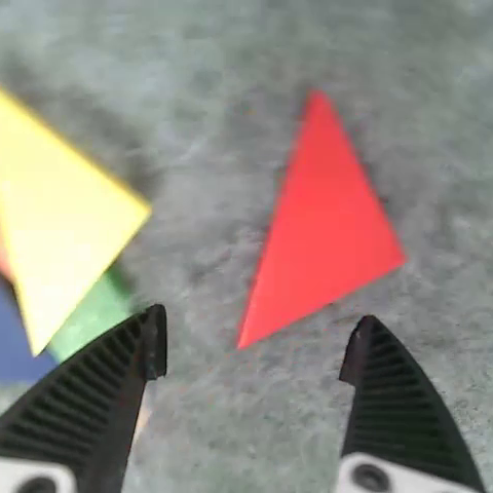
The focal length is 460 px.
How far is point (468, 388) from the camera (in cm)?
18.9
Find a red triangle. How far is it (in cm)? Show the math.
Location: (325, 220)
Opposite edges: (273, 218), (404, 257)
Size in the image = √((404 - 273)² + (257 - 218)²) = 137 px
Physical size ≈ 5.0 cm
Distance = focal length × physical size / size in the image = 460 × 5.0 / 137 = 16.8 cm
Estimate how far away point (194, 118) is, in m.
0.161
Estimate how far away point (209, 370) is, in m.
0.190
